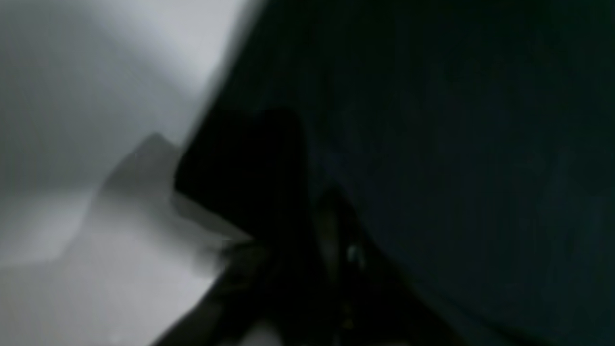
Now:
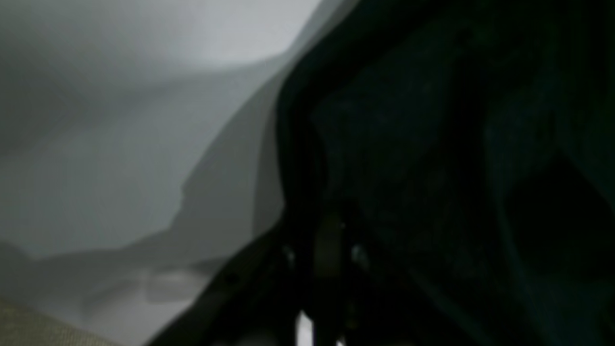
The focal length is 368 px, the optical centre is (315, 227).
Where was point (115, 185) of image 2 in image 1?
out of view
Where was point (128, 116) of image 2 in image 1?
out of view
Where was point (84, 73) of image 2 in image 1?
out of view
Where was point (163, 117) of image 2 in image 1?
[9, 239]
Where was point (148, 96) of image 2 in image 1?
out of view
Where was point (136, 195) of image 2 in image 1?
out of view
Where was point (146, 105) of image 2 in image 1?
out of view
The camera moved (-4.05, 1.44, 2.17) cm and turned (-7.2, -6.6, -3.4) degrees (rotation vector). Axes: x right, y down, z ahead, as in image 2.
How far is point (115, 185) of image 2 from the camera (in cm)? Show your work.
Same point in image 1: out of view, so can't triangulate
Estimated depth: about 10.4 cm
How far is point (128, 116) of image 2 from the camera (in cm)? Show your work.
Same point in image 1: out of view, so can't triangulate
Estimated depth: about 10.2 cm
